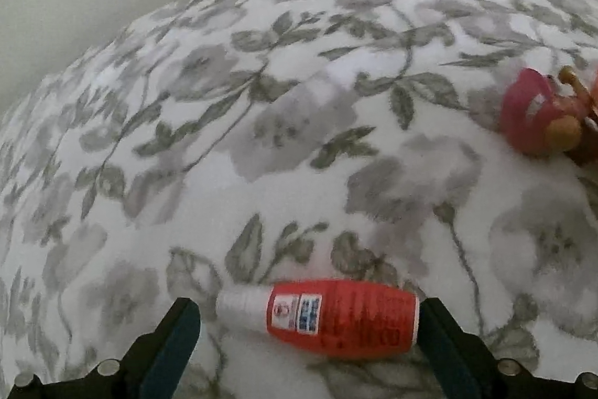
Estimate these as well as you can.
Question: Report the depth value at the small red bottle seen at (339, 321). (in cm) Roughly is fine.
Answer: 10 cm

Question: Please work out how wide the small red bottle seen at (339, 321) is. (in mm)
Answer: 26 mm

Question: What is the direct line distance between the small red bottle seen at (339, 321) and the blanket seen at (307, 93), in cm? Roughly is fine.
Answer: 12 cm

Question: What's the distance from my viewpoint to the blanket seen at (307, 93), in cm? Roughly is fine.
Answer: 17 cm

